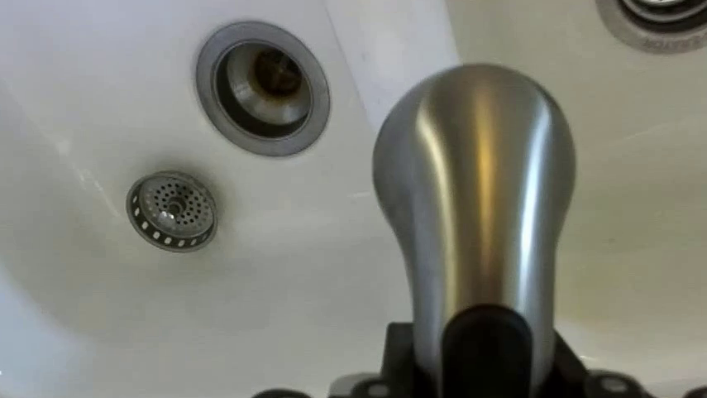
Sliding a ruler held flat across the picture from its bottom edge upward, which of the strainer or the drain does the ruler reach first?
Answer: The strainer.
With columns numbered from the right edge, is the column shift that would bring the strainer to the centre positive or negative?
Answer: Negative.
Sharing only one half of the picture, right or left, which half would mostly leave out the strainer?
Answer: Right.
